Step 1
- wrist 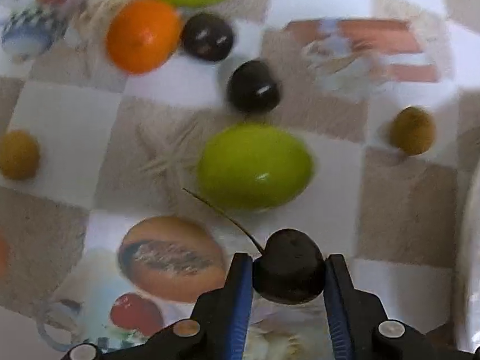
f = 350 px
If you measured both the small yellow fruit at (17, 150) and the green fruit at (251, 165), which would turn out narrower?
small yellow fruit
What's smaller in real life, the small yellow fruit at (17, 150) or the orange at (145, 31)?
small yellow fruit
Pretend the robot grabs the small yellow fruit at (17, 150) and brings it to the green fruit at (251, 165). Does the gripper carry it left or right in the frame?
right
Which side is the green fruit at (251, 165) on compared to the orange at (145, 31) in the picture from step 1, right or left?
right
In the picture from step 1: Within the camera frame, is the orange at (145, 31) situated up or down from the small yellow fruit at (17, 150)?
up
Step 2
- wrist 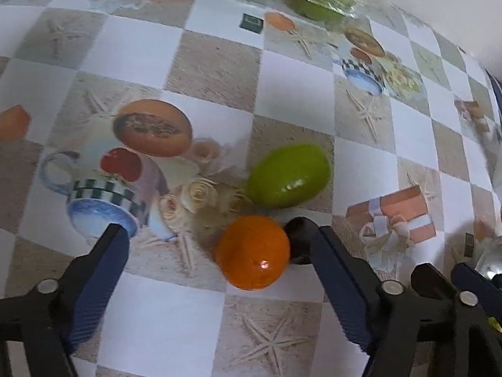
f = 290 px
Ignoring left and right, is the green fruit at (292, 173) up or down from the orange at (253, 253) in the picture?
up
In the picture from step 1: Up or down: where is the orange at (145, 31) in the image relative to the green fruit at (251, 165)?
up
